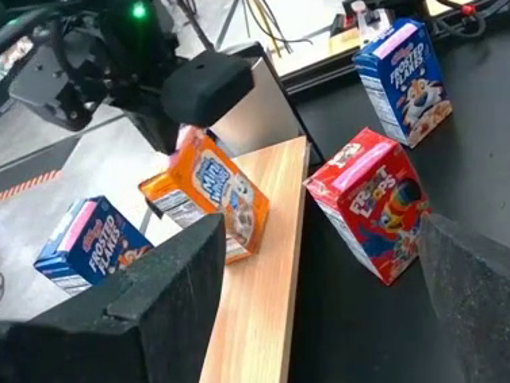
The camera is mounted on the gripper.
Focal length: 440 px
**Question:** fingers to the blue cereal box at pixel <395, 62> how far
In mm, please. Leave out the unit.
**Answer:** 372

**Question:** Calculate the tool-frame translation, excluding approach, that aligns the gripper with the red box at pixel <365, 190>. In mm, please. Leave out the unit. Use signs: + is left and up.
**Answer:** -52, -85

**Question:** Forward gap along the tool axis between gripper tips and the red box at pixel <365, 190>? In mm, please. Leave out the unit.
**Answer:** 213

